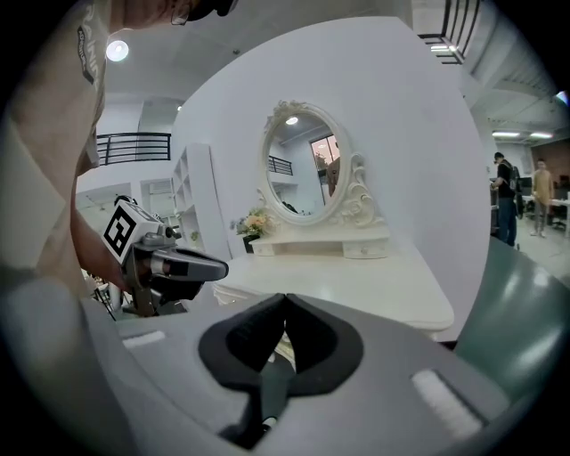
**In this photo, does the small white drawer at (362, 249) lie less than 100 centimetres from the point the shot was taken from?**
Yes

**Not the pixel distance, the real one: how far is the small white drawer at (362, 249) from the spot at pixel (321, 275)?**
18.6 centimetres

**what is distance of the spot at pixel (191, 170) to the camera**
113.4 centimetres

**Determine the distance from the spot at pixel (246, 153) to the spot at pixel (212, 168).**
62.2 centimetres

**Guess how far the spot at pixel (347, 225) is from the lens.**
60.8 centimetres

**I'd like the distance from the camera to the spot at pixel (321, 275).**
45.1 centimetres

